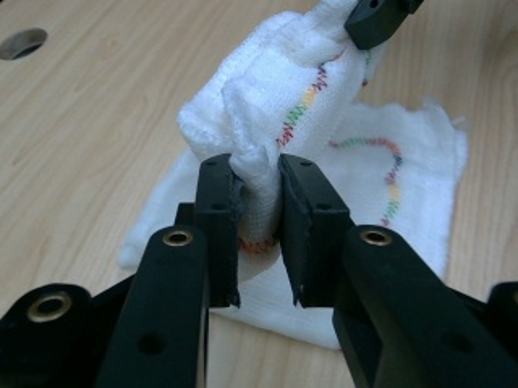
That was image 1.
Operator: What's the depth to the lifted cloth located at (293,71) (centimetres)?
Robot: 11.5 cm
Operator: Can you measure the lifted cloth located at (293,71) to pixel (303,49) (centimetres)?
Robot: 0.9 cm
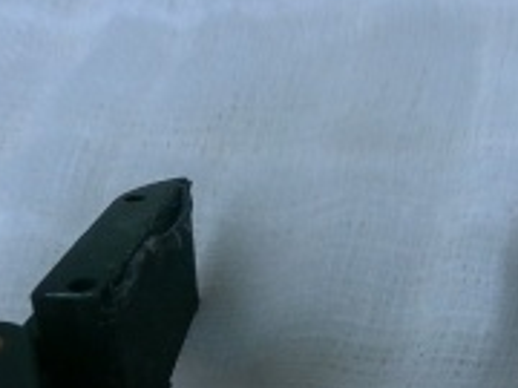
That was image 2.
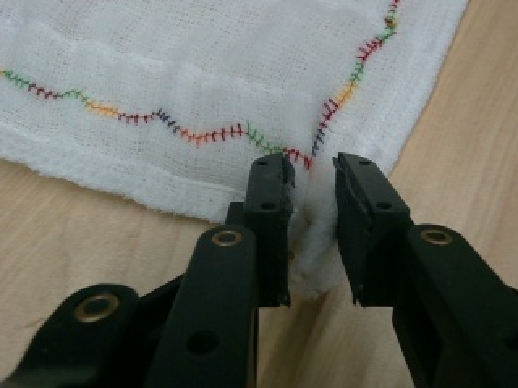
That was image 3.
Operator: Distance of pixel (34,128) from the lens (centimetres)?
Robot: 11.2 cm
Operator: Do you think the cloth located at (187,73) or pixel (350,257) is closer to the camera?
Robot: pixel (350,257)
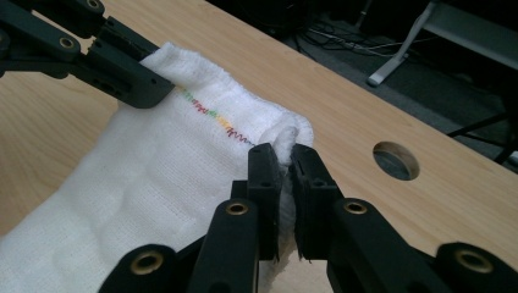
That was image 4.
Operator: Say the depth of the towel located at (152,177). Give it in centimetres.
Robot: 12.3 cm
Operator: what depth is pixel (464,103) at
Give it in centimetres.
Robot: 153.2 cm
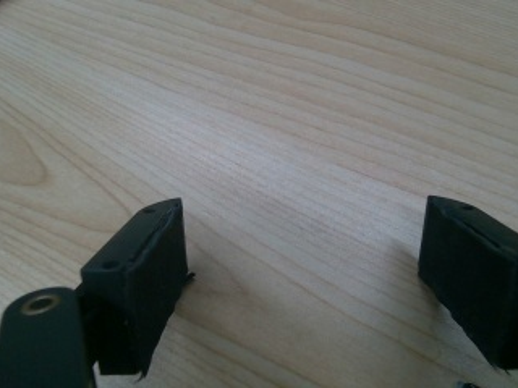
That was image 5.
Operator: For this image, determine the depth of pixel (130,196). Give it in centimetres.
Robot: 12.0 cm
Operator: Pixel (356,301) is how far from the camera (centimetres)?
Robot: 10.0 cm
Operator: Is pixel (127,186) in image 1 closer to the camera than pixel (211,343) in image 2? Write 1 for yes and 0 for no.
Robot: 0
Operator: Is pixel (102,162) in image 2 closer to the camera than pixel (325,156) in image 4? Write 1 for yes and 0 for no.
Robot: 1
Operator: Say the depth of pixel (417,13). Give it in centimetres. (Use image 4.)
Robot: 159.6 cm
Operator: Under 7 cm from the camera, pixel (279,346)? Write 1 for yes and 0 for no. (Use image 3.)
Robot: 0
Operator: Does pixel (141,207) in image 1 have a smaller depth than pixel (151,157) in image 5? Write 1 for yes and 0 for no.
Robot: 0
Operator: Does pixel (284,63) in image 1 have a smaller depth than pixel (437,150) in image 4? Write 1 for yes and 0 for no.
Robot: 1
